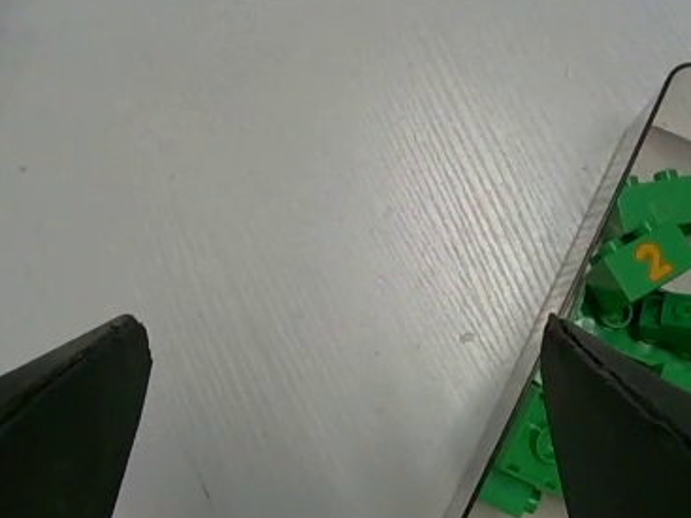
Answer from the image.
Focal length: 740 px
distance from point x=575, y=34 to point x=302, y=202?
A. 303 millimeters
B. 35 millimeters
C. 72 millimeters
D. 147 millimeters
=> D
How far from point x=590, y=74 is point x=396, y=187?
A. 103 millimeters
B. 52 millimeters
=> A
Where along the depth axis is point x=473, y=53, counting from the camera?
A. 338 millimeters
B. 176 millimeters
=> A
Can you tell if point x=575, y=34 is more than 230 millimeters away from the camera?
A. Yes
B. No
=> A
